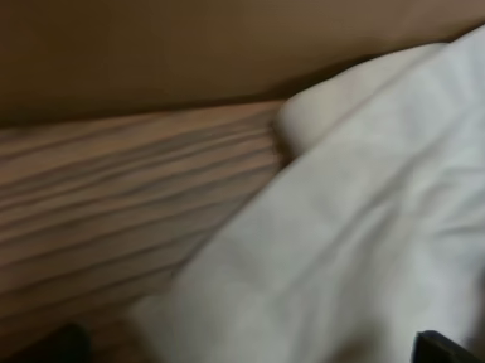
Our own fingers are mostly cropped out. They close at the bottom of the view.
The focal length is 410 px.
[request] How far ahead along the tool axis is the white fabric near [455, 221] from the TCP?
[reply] The white fabric near [455, 221] is 6.0 cm ahead.
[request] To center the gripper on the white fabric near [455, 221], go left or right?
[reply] Confirmed: right.
